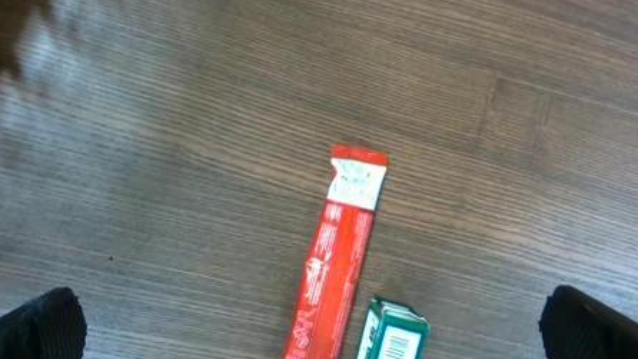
- The green packet near <395, 328>: offset from the fingertips, in the hand frame? Round it. Don't use digits.
- right: four centimetres / down: ten centimetres / forward: nine centimetres
- In gripper-forward terms, how far away is the red stick packet near <361, 166> from the tips? Round it. Don't use digits.
- fifteen centimetres
- Which side would I find the red stick packet near <361, 166> on relative to my fingers, left or right?
- right
